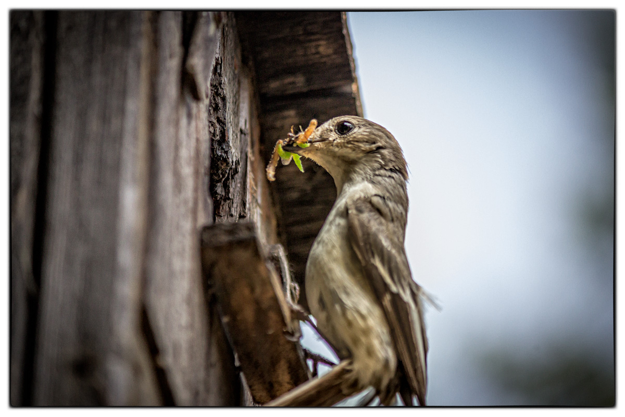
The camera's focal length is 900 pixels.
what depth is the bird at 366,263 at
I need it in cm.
29.4

